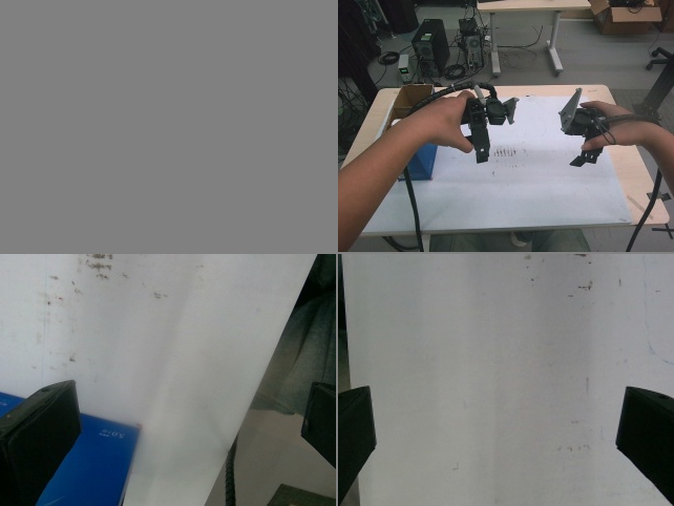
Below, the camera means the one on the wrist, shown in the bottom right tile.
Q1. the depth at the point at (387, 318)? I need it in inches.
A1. Maybe 9.7 in.

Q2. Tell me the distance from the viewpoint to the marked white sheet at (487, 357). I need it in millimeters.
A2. The depth is 261 mm.

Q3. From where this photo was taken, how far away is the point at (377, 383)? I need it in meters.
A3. It's 0.246 m away.

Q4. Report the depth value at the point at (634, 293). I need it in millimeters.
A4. It's roughly 281 mm from the lens.

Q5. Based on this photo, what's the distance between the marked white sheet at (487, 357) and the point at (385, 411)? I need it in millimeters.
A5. About 113 mm, straight-line.

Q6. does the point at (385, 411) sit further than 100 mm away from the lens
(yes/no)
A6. Yes.

